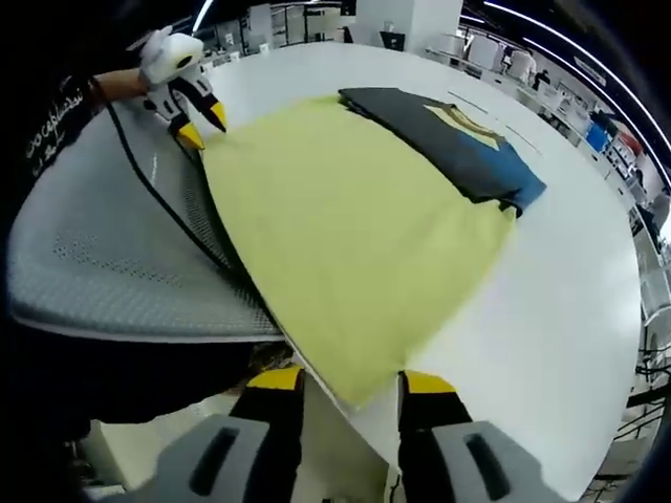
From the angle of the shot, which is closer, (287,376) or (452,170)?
(287,376)

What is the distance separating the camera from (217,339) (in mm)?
102

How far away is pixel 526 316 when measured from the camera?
13.5 cm

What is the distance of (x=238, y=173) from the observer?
198 millimetres

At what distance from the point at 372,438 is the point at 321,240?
0.14 metres

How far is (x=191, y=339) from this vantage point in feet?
0.28

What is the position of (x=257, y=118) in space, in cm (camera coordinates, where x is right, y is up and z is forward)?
(-13.5, 22.4, 25.9)

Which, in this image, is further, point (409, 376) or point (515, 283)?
point (515, 283)

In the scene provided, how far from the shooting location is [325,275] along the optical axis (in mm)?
149

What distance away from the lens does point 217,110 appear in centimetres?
21.3

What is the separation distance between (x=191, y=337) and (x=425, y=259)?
0.16 metres

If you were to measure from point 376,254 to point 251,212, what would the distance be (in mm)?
112

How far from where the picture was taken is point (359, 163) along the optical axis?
203mm

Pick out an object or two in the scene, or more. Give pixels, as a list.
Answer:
- chair (114,252)

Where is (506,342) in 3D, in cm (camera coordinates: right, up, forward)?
(11.9, -5.6, 12.7)

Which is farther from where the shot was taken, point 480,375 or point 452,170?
point 452,170

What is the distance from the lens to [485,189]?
189 millimetres

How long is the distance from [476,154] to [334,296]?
0.829 ft
